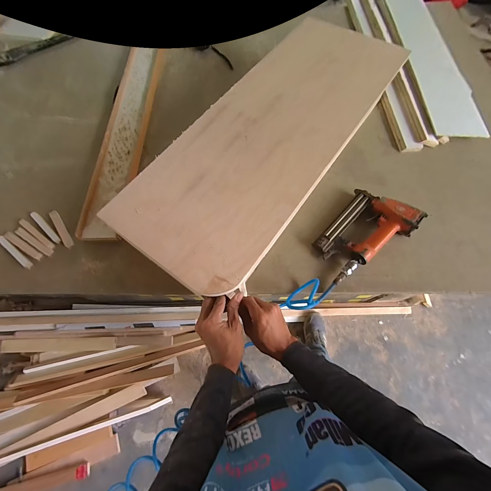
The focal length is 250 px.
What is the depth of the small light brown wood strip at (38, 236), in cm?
67.5
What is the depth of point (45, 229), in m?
0.676
